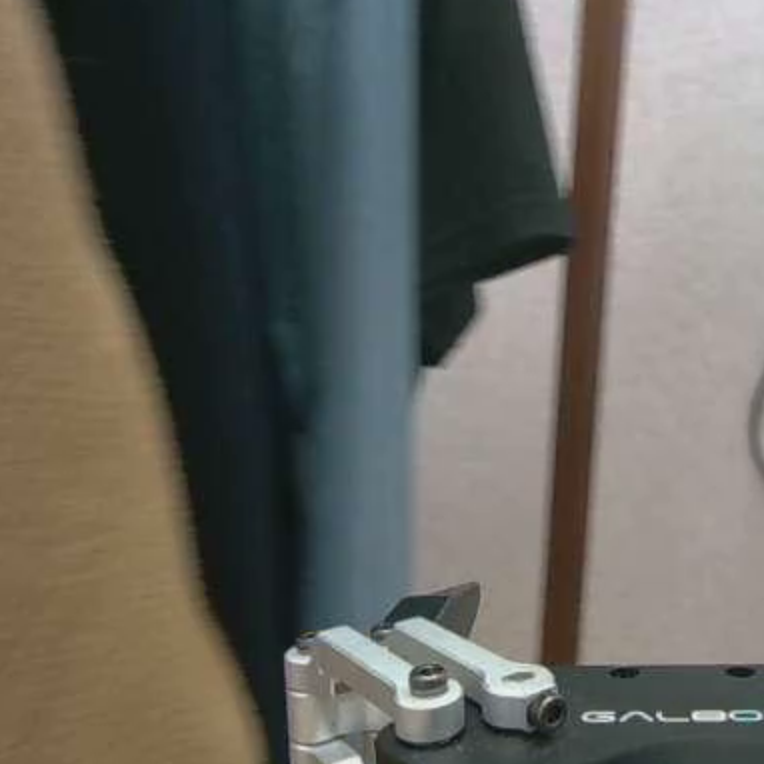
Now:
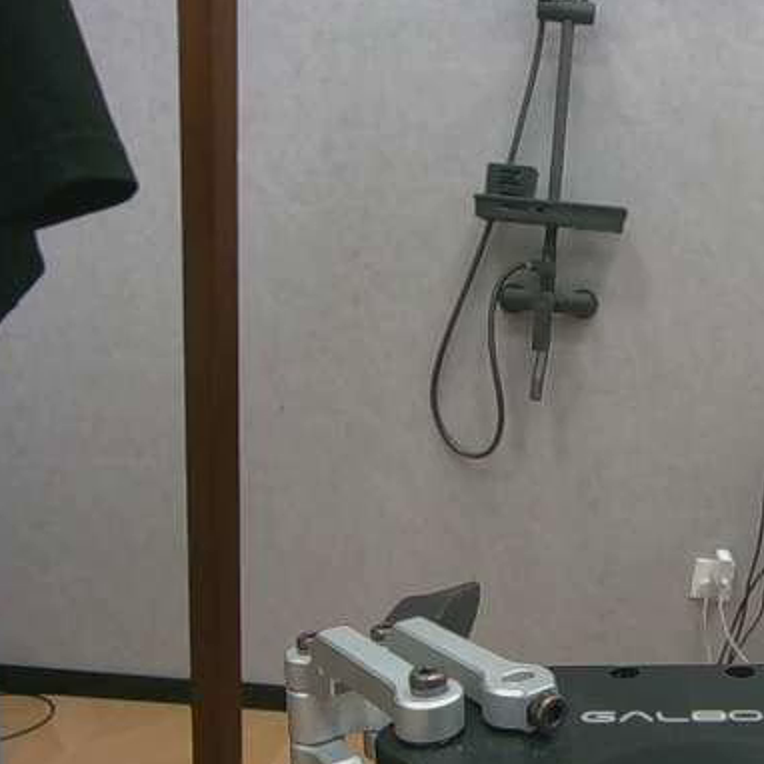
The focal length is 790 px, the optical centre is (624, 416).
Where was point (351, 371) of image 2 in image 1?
[674, 396]
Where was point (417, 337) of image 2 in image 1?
[740, 365]
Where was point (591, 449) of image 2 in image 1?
out of view
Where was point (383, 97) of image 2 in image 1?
[722, 130]
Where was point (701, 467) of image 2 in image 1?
out of view
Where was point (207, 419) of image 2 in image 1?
[576, 441]
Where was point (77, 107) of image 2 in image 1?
moved
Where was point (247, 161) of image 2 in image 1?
hidden
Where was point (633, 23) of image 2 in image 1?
out of view
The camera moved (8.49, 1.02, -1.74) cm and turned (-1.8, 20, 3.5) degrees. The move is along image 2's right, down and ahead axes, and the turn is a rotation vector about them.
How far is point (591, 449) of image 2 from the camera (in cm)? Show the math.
Same point in image 1: out of view, so can't triangulate
Estimated depth ≈ 160.7 cm
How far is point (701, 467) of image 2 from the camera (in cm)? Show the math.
Same point in image 1: out of view, so can't triangulate
Estimated depth ≈ 161.5 cm
